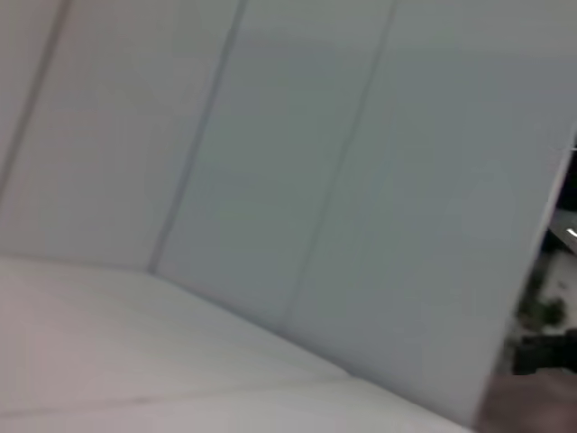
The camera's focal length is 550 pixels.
the pale panelled wall located at (x=297, y=162) depth beyond the table located at (x=109, y=335)	36.4 cm.
sensor-to-surface at (x=76, y=246) distance	104.7 cm.
the surface at (x=114, y=287) depth estimate	91.9 cm.
camera range to the surface at (x=442, y=67)	94.3 cm.
